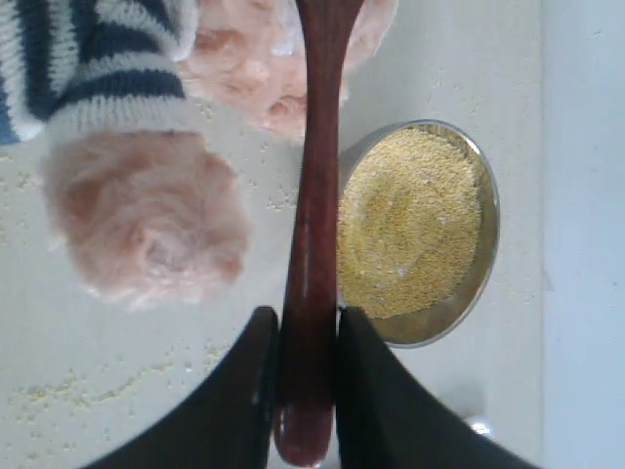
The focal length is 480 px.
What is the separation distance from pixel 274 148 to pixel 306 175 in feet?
0.646

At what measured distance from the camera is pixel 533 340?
19.10 inches

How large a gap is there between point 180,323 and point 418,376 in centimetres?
21.4

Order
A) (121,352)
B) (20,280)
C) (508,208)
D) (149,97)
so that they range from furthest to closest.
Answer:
(508,208), (121,352), (20,280), (149,97)

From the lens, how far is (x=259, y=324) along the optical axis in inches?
4.08

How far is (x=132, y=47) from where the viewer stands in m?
0.133

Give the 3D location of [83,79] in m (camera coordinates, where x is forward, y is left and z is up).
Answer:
(0.126, 0.059, 0.035)

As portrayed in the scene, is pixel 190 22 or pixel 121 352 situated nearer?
pixel 190 22

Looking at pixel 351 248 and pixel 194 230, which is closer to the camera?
pixel 194 230

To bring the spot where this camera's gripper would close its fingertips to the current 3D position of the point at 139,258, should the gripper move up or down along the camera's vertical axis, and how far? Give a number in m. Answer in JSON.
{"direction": "up", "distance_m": 0.022}

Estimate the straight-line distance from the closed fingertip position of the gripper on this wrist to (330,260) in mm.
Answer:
25

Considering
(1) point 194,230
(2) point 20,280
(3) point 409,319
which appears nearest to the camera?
(1) point 194,230

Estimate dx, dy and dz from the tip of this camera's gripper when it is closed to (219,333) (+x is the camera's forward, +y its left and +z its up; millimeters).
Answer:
(179, 56, -42)

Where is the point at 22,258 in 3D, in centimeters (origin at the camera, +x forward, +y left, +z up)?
(23.7, 14.0, -2.2)

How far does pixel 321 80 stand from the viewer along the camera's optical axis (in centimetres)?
11.6

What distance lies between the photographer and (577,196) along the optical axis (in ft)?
1.424

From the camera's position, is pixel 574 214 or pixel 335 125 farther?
pixel 574 214

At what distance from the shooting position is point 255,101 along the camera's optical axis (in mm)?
176

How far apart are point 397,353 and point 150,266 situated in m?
0.312

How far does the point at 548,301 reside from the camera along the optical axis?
482 millimetres

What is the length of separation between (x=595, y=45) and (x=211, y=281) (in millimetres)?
412

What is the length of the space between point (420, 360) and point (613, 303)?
0.593 feet

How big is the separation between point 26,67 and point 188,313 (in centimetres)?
19.1

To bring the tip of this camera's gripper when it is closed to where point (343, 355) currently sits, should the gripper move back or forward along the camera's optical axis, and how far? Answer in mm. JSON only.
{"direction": "back", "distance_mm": 22}

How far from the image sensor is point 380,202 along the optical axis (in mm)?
310

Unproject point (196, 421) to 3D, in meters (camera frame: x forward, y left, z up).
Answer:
(0.070, 0.016, -0.030)

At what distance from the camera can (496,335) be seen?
1.480 feet
